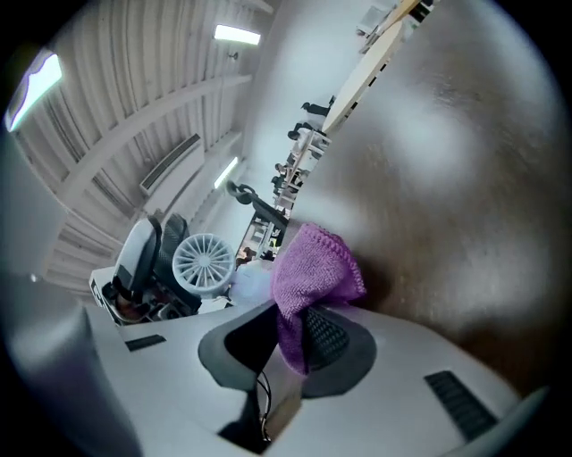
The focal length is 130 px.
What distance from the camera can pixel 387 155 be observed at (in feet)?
0.47

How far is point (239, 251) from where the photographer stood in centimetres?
375.8

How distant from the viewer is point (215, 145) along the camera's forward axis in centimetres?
282.9

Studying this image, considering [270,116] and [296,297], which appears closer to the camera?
[296,297]

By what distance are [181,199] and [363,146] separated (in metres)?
3.15

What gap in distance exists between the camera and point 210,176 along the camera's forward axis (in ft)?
10.82

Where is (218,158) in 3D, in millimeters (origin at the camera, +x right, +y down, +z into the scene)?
(-1787, -1860, 2914)

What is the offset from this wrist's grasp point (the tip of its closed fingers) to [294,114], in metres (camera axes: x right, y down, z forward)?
(0.123, -2.949, 2.591)

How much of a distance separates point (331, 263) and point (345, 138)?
39.0 cm

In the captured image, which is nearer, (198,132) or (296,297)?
(296,297)

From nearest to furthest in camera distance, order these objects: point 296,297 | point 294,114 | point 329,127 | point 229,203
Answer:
1. point 296,297
2. point 329,127
3. point 294,114
4. point 229,203

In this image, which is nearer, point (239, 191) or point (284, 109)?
point (239, 191)

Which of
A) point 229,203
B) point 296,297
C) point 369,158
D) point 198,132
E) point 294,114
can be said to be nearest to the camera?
point 296,297

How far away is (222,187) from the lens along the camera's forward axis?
3834 millimetres

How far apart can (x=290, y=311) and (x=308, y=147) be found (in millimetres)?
2644

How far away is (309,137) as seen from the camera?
2299mm

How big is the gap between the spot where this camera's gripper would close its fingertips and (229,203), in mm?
4453

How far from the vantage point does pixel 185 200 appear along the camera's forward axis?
2.71 meters

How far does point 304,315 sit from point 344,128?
500mm

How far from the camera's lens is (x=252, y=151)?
3.82 meters

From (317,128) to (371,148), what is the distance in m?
3.73

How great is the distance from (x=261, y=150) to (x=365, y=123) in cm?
435.0

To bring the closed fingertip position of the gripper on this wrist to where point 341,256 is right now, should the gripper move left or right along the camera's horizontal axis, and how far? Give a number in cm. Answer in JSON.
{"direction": "right", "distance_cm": 4.4}

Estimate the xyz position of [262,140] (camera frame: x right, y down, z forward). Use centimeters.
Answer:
(-80.2, -269.0, 346.5)

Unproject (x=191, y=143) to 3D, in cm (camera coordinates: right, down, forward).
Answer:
(-165.4, -150.7, 173.7)

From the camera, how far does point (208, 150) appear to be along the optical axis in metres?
2.70
